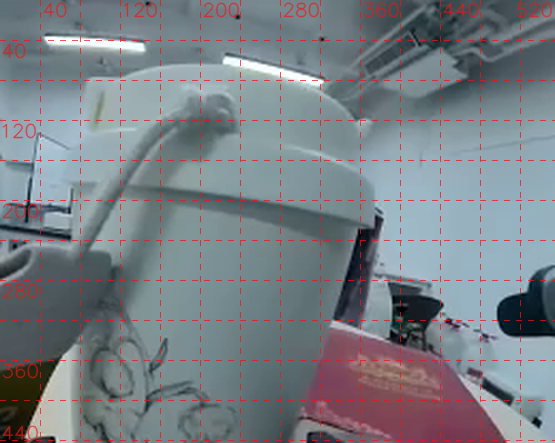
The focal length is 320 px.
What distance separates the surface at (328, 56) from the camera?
Looks like 4.50 m.

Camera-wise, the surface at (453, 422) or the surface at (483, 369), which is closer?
The surface at (453, 422), I think.

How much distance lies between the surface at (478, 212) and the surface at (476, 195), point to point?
They're about 0.18 m apart.

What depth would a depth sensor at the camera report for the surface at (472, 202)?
3.26 m from the camera.

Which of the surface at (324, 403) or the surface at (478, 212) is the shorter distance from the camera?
That would be the surface at (324, 403).

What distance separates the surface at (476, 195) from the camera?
About 3.23 m.

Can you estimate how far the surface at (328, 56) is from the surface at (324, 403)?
About 4.96 m.

